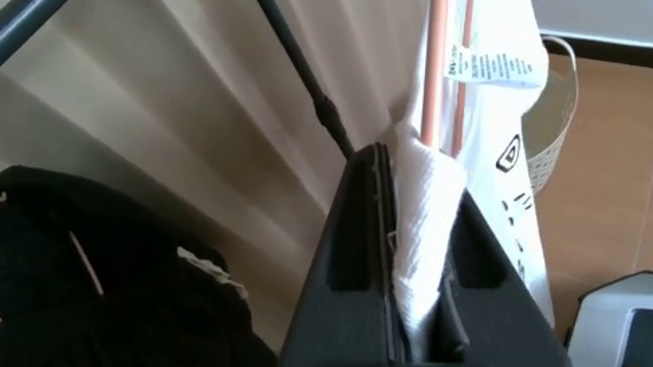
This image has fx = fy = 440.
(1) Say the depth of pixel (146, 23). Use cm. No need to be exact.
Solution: 62 cm
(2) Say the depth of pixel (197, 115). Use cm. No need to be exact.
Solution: 75 cm
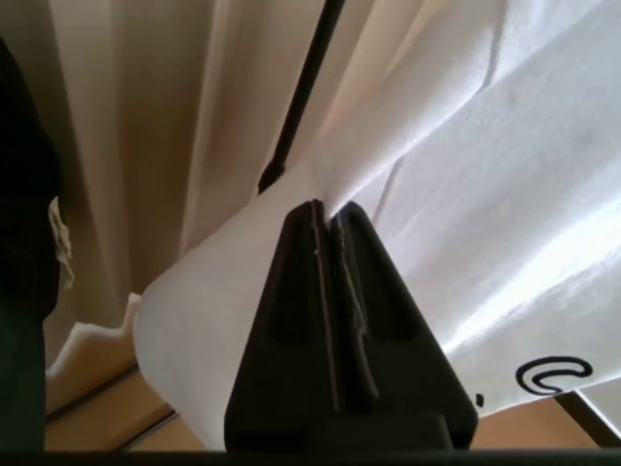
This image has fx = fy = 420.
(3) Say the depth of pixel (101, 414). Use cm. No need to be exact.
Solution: 104 cm
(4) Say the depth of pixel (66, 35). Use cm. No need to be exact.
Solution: 48 cm
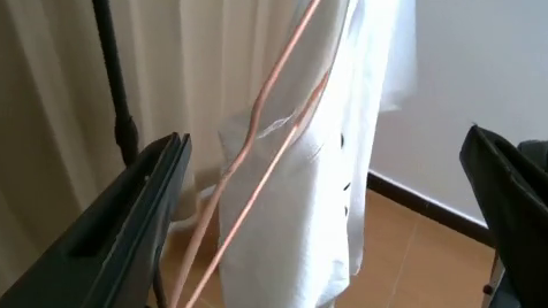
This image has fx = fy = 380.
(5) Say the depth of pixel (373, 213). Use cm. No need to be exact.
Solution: 159 cm
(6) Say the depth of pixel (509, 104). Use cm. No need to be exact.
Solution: 119 cm
